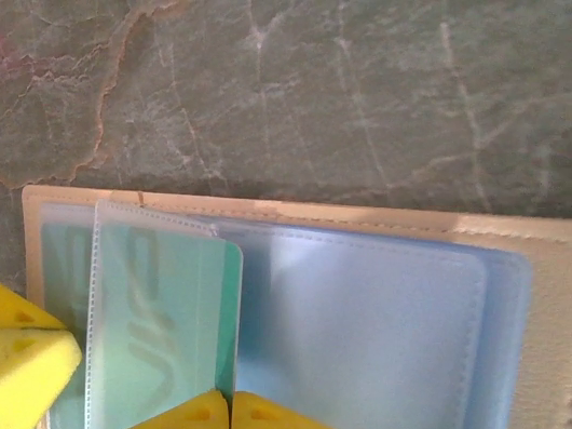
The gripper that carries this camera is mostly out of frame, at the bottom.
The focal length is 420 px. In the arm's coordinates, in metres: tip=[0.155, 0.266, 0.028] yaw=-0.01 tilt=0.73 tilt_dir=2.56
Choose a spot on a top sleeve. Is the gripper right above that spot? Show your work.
Top sleeve: at (141, 324)
Going straight down, the gripper lands at: (263, 397)
Error right in the image: about -0.035 m
Error up in the image: about 0.015 m
Image right, in the arm's axes = (cos(yaw), sin(yaw)) = (cos(-0.01), sin(-0.01)) = (1.000, -0.010)
Image up, in the arm's axes = (-sin(yaw), cos(yaw)) = (0.010, 1.000)
Move = error right * image right + error up * image up = -0.035 * (1.000, -0.010) + 0.015 * (0.010, 1.000) = (-0.035, 0.015) m
Target = tip + move = (0.155, 0.266) + (-0.035, 0.015) = (0.120, 0.281) m
Length of the move = sqrt((-0.035)^2 + 0.015^2) = 0.038 m
Lined up (within 0.02 m)? 0.038 >= 0.02, so no
